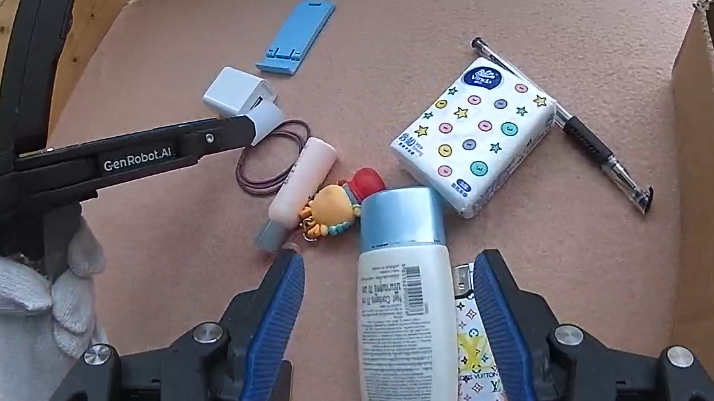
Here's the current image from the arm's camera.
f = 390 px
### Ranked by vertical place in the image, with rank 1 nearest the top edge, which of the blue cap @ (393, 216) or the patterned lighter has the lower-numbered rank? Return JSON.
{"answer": "the blue cap"}

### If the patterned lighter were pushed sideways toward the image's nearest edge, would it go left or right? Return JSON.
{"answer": "right"}

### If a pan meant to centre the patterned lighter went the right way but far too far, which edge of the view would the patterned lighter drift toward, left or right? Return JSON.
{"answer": "left"}

